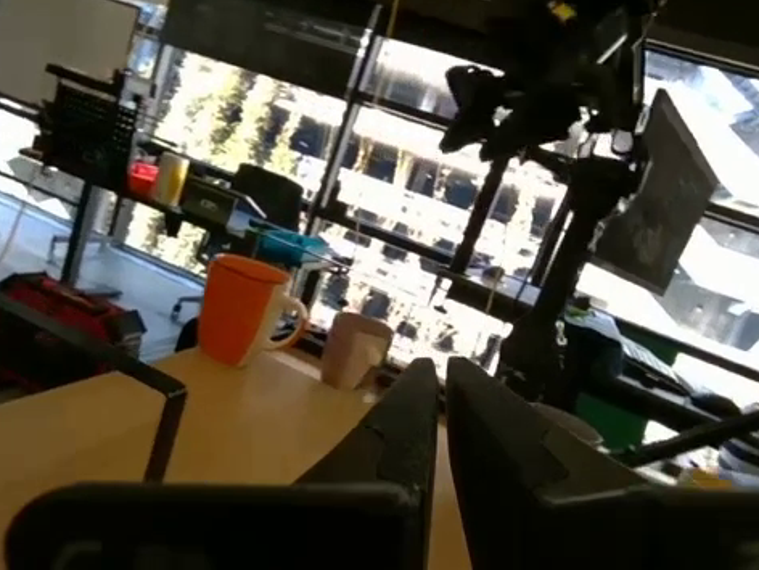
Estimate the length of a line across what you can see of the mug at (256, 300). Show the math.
Physical span ≈ 11.6 cm
Edge pixels: (245, 364), (263, 263)
Apparent span = √((263 - 245)² + (364 - 263)²) = 103 px
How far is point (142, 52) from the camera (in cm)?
337.8
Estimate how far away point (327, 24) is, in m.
3.283
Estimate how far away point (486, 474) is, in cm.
7.4
